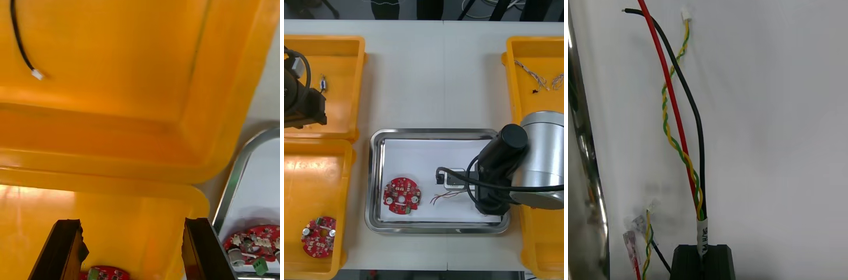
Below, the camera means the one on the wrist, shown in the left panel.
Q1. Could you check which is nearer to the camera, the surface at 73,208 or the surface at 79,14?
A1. The surface at 79,14

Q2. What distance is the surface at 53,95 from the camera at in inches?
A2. Roughly 7.7 inches

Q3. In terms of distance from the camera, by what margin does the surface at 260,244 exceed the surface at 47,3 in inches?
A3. Roughly 4.9 inches

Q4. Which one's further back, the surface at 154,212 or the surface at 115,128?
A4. The surface at 154,212

